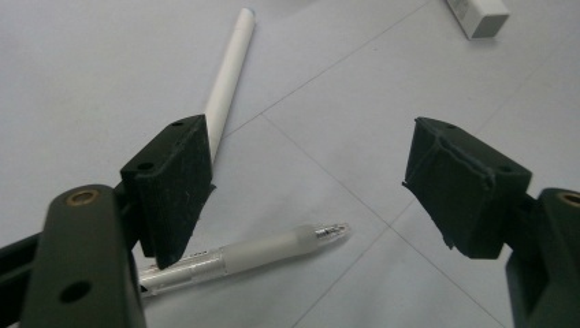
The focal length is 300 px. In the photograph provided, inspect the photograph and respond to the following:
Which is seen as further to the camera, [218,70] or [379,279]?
[218,70]

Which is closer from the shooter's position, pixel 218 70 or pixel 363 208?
pixel 363 208

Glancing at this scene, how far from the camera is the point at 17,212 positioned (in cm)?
14.0

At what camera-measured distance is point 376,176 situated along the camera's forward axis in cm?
14.9

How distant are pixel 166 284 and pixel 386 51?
0.618 feet

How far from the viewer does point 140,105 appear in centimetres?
17.7

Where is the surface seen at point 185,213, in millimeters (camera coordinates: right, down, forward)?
(-31, 15, 87)

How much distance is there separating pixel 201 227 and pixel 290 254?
1.72 inches

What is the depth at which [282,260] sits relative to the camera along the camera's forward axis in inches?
5.03

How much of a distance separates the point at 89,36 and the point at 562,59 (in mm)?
326

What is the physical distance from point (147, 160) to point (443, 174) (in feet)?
0.274

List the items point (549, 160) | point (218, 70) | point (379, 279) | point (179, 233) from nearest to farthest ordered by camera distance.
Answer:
point (179, 233)
point (379, 279)
point (549, 160)
point (218, 70)

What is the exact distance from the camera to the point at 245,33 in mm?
198

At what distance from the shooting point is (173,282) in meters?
0.118

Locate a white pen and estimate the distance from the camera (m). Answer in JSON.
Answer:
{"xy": [229, 75], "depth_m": 0.178}

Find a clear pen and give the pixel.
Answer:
[274,249]

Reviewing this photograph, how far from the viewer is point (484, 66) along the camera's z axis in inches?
7.49

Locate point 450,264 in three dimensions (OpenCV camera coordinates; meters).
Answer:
(0.069, 0.043, 0.126)

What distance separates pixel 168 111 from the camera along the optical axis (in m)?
0.174
